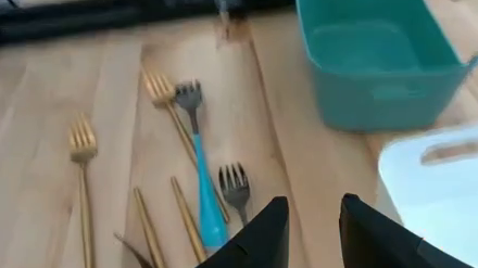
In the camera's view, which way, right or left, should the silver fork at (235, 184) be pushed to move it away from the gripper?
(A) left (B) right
A
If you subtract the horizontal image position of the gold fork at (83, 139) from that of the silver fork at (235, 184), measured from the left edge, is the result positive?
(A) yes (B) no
A
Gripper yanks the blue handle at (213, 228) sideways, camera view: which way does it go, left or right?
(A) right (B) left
A
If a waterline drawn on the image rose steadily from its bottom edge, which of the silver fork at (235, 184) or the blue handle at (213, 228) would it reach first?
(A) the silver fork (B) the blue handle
B
